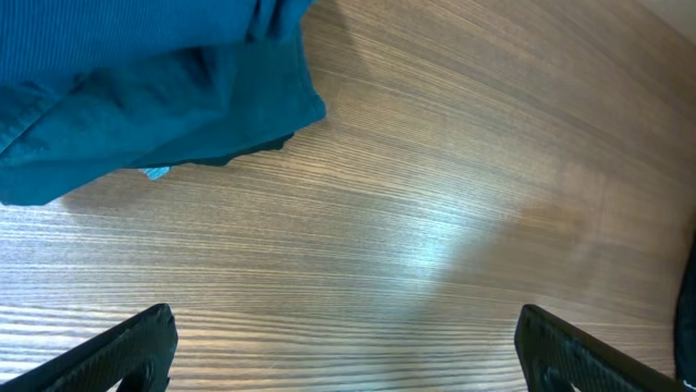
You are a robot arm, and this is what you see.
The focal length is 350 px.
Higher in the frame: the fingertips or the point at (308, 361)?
The fingertips
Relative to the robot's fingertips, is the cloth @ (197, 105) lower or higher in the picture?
Higher
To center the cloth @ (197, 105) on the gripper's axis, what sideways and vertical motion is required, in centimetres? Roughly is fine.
Left by 8 cm, up by 3 cm
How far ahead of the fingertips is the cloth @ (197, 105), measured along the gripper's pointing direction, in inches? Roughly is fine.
5 in
